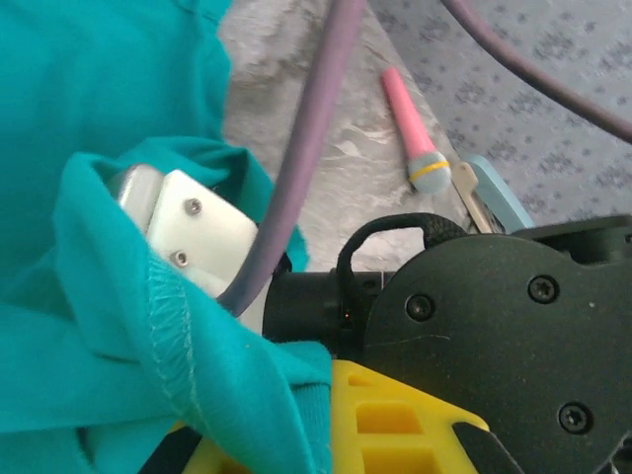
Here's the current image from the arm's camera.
Q1. What distance separates the surface at (378,77) from the camera (centimetres)? Digits only.
A1. 52.3

Q2. Please estimate how far the surface at (586,307) lies from the surface at (378,77). (in centimetres) Digits only.
A2. 49.7

Q3. Tell me by how much the surface at (504,26) is farther from the camera than the surface at (521,398). (in centimetres) Digits only.
A3. 47.5

Q4. Find the real distance, not the image one, between the surface at (521,398) and the surface at (355,386). (in centimetres) Digits only.
A4. 3.9

Q5. Tell me the distance from the viewpoint to the surface at (586,307). (in centimetres) Digits only.
A5. 8.5

Q6. Depth of the surface at (373,413) from the viewer (centimetres)? Digits only.
A6. 7.0

Q7. Is distance camera to the surface at (355,386) smaller than 10 cm? Yes or no?
A7. Yes.

Q8. need distance the surface at (504,26) to the surface at (557,315)
(in centimetres) Digits only.
A8. 61.4

